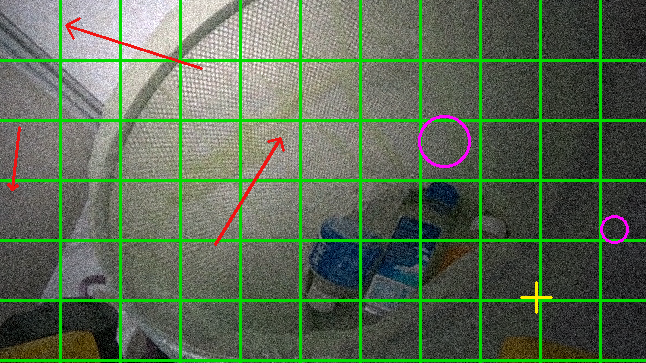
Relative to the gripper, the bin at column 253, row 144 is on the left.
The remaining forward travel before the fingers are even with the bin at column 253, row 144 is 280mm.
